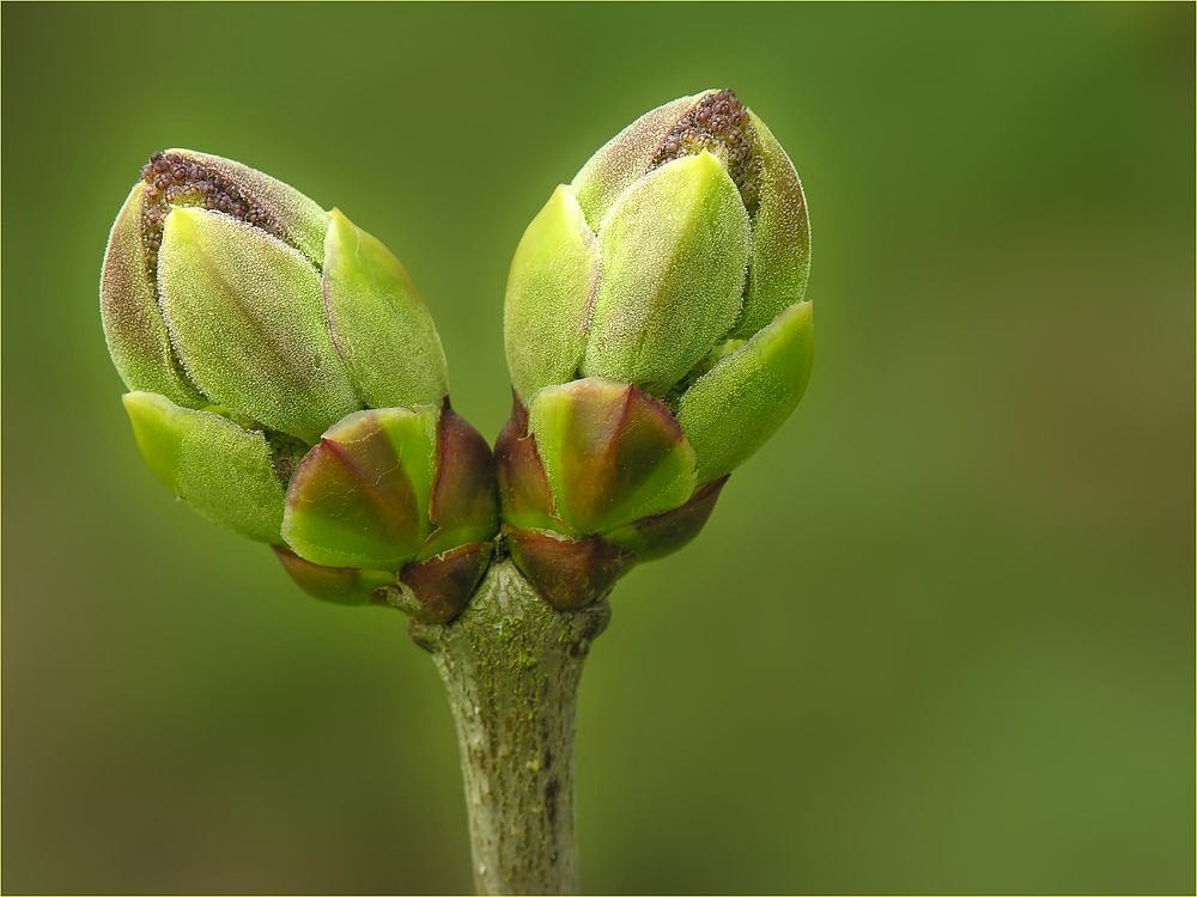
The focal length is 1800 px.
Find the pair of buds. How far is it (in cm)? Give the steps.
Location: (364, 364)
Endpoints: (125, 402), (809, 325)
Size in the image = √((809 − 125)² + (402 − 325)²) = 688 px
True size ≈ 1.8 cm
Depth = focal length × true size / size in the image = 1800 × 1.8 / 688 = 4.7 cm
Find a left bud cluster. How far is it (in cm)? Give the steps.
Location: (295, 386)
Endpoints: (140, 178), (460, 609)
Size in the image = √((460 − 140)² + (609 − 178)²) = 537 px
True size ≈ 1.4 cm
Depth = focal length × true size / size in the image = 1800 × 1.4 / 537 = 4.7 cm
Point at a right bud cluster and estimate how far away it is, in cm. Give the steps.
Location: (650, 342)
Endpoints: (560, 608), (733, 95)
Size in the image = √((733 − 560)² + (608 − 95)²) = 541 px
True size ≈ 1.4 cm
Depth = focal length × true size / size in the image = 1800 × 1.4 / 541 = 4.7 cm
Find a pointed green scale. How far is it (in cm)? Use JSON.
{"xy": [668, 273], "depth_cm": 4.6}
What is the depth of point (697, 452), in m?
0.048
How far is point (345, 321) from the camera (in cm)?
4.7
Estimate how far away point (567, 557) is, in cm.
4.8
